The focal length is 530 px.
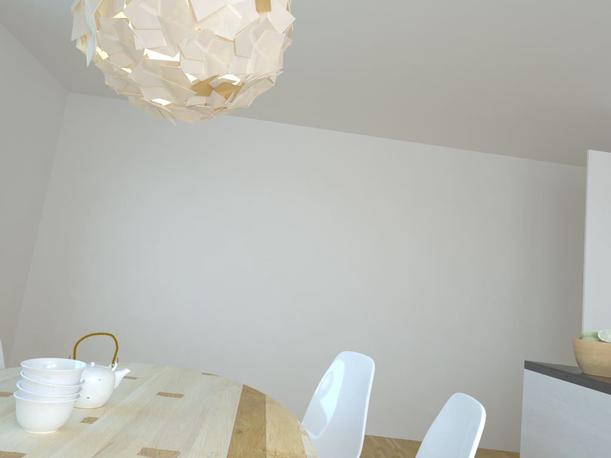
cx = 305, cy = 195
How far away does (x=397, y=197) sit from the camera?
16.5 feet

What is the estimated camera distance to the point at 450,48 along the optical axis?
3215 mm

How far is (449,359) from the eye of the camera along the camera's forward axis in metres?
4.79

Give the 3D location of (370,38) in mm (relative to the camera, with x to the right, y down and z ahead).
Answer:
(398, -959, 3218)

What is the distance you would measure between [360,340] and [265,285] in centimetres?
99

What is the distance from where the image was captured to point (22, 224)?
4.40 m

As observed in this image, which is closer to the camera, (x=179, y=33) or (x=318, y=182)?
(x=179, y=33)

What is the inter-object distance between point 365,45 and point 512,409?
3.54m

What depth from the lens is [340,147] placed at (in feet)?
16.6

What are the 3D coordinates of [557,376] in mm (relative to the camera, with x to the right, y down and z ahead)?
(1105, 791, 2315)

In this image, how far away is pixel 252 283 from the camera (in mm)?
4770

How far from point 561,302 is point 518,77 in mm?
2525

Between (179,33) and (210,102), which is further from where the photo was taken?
(210,102)

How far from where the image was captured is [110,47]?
1376 millimetres

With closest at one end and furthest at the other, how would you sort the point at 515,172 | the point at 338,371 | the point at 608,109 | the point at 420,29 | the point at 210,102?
the point at 210,102 < the point at 338,371 < the point at 420,29 < the point at 608,109 < the point at 515,172

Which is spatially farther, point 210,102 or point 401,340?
point 401,340

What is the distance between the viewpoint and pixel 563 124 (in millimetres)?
4181

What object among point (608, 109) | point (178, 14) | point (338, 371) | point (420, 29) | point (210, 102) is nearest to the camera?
point (178, 14)

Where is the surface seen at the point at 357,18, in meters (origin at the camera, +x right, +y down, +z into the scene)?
(0.30, -1.01, 3.01)

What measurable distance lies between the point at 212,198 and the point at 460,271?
241cm

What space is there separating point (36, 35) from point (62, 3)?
67 cm

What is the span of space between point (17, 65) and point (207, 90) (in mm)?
3223

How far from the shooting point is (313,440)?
2.37 meters
